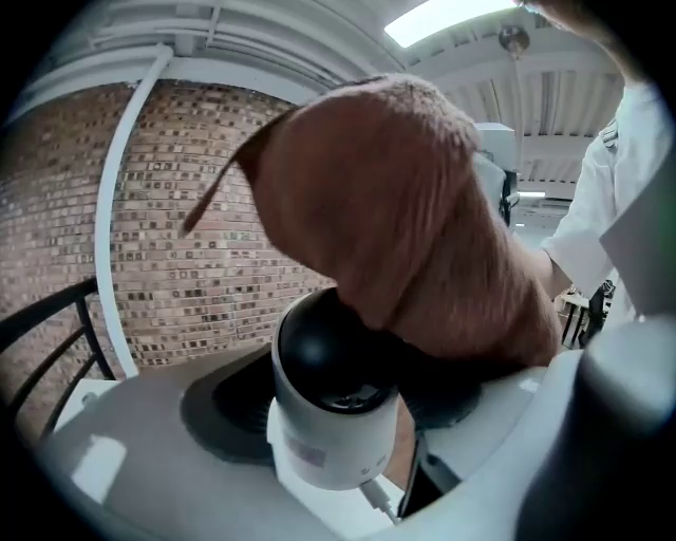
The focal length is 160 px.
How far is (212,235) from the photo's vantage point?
32.68 inches

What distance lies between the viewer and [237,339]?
985mm

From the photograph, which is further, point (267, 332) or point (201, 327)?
point (267, 332)

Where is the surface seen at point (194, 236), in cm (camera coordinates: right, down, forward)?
(-85.3, -17.7, 76.5)

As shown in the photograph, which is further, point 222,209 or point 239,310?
point 239,310

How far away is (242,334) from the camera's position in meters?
1.008

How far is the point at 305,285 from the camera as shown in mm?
1284

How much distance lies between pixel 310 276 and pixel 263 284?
376 mm

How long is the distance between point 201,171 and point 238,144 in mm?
305

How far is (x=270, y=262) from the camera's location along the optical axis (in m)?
1.087

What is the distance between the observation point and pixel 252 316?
3.439 feet

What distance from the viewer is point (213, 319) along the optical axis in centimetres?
88.1

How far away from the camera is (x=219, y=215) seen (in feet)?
2.740

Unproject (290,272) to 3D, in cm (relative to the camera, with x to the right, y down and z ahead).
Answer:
(-35.0, 5.0, 118.9)

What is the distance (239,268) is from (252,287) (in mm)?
162

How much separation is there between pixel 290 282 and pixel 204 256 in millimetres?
628

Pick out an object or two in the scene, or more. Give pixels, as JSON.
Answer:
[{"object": "reddish-brown cloth", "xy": [402, 210]}]
